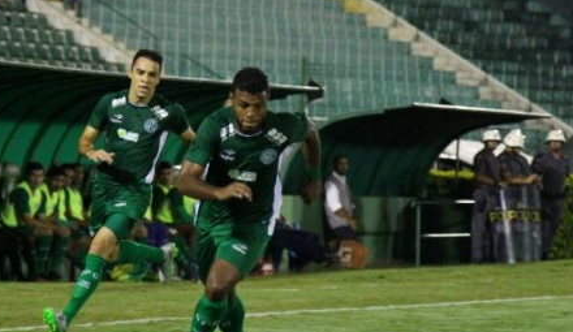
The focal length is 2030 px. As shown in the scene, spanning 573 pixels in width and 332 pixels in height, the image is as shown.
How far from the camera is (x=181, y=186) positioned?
1150 cm

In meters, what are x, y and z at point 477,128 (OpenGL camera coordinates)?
(2.75, 0.55, -29.39)

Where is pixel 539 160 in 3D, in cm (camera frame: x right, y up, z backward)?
(372, 8, -2998)

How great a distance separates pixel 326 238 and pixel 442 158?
201 inches

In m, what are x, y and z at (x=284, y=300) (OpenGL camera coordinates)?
(-0.02, -1.34, -20.37)

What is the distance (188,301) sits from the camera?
19.8 meters

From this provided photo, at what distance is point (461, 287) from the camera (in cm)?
2336

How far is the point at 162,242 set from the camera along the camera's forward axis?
24.1 meters

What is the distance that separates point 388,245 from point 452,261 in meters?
1.23

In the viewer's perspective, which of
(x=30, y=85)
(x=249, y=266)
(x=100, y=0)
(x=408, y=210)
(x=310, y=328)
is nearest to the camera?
(x=249, y=266)

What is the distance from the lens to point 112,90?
23998 mm

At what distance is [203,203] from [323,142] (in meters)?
15.8

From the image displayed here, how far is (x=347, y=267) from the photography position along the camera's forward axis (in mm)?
27599

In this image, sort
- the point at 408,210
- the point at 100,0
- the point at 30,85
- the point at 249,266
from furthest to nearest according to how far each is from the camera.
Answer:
1. the point at 100,0
2. the point at 408,210
3. the point at 30,85
4. the point at 249,266

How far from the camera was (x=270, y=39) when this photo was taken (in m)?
45.4

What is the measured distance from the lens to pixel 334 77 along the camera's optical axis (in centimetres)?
4404

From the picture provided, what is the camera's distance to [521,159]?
29.1 metres

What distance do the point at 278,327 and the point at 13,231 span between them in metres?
7.47

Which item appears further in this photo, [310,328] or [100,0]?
[100,0]

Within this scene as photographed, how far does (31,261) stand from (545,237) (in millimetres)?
9653

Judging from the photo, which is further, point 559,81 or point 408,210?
point 559,81

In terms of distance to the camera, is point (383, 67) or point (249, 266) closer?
point (249, 266)

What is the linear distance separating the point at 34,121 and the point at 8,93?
959 mm
